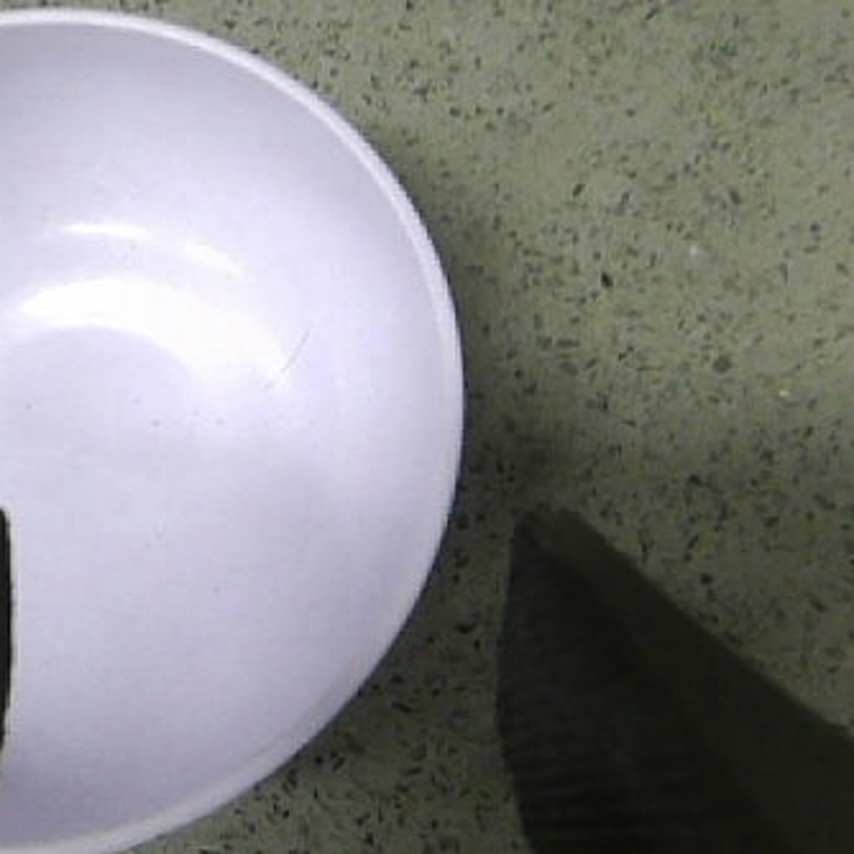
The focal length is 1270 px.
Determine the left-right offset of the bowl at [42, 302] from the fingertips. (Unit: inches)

1.7 inches to the left.

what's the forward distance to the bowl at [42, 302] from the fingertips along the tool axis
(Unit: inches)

4.9 inches.

